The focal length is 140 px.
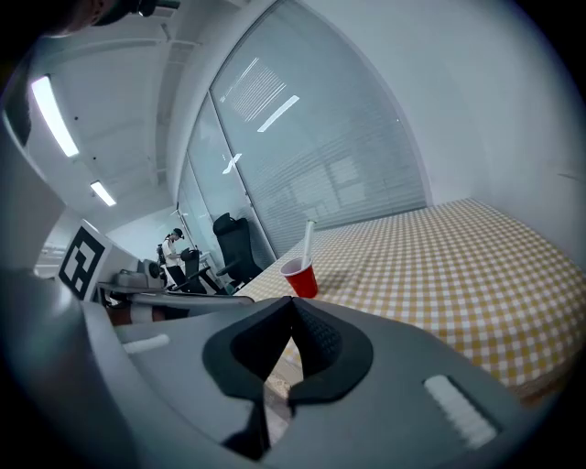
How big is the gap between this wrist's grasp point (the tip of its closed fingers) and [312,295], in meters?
0.191

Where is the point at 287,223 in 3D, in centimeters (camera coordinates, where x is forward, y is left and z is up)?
(95.2, 4.2, 5.0)

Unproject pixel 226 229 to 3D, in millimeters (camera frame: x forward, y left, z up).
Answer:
(1244, 634, 17)

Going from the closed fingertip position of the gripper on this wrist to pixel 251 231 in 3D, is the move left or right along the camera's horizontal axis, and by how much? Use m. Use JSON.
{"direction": "left", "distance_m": 0.378}

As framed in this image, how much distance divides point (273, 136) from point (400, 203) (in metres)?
0.778

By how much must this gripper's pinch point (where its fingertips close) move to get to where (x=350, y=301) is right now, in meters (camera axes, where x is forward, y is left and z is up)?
(0.111, -0.107, -0.071)

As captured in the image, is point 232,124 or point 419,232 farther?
point 232,124

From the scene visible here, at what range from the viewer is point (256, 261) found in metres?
1.408

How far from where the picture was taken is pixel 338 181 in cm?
63.5

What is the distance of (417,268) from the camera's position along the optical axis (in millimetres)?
204

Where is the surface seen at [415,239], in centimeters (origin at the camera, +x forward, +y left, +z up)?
(28.6, -31.3, -2.1)

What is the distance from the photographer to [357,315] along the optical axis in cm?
6.8

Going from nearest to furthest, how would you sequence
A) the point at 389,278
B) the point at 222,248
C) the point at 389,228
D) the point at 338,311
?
the point at 338,311, the point at 389,278, the point at 389,228, the point at 222,248

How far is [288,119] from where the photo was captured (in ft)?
2.112

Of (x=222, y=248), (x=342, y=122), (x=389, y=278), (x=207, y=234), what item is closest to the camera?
(x=389, y=278)

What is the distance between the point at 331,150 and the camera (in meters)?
0.592

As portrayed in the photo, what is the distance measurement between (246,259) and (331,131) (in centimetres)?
113.1

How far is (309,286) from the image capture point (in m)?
0.266

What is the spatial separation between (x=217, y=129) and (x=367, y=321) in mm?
1573

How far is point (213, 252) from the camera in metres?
2.343

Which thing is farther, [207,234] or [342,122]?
[207,234]

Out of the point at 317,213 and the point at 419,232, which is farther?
the point at 317,213

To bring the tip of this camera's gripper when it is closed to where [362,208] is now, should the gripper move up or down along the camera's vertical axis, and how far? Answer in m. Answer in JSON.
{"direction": "up", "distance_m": 0.162}

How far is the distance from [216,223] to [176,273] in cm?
190.3

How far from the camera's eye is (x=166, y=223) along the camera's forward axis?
10.758ft

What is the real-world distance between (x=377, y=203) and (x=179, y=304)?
0.693 meters

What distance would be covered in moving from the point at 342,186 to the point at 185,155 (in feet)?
7.906
